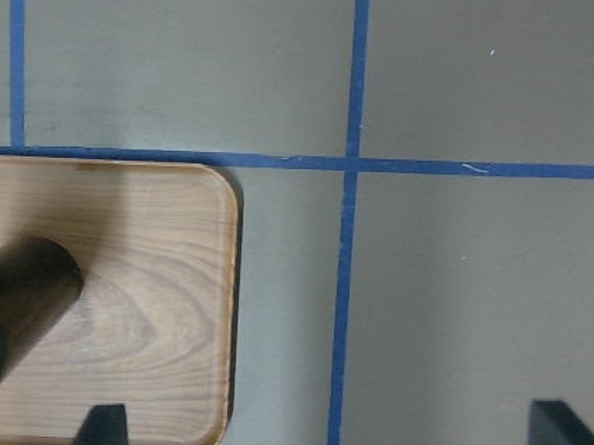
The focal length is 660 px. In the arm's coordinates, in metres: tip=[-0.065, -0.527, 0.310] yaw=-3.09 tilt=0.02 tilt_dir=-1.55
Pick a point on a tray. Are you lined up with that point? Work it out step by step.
Tray: pixel (144, 343)
Going straight down, the gripper lands at: (292, 220)
Offset right in the image ≈ -0.113 m
Offset up in the image ≈ -0.090 m
Image right, in the arm's axes = (cos(yaw), sin(yaw)) = (cos(-3.09), sin(-3.09)) = (-0.999, -0.052)
Image up, in the arm's axes = (-sin(yaw), cos(yaw)) = (0.052, -0.999)
Move = offset right · image right + offset up · image up = -0.113 · (-0.999, -0.052) + (-0.090) · (0.052, -0.999) = (0.108, 0.096) m
New position = tip + move = (-0.065, -0.527) + (0.108, 0.096) = (0.043, -0.431) m
Distance to move = √(0.108² + 0.096²) = 0.144 m
Lined up (within 0.02 m)? 0.144 ≥ 0.02, so no
